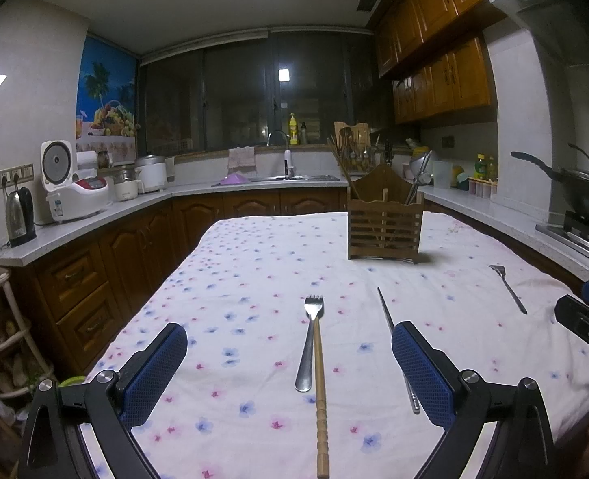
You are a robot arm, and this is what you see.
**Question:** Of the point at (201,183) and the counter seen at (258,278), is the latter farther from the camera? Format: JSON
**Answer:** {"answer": false}

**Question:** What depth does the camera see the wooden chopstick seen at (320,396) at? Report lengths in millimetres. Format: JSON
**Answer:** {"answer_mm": 187}

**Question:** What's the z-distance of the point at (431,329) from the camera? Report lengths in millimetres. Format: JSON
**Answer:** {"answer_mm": 259}

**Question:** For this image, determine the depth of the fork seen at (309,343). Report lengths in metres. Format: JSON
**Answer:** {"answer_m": 0.256}

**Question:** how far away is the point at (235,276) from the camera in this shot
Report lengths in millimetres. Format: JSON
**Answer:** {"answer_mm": 416}

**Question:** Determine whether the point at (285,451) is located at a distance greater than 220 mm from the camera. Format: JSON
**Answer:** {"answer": false}

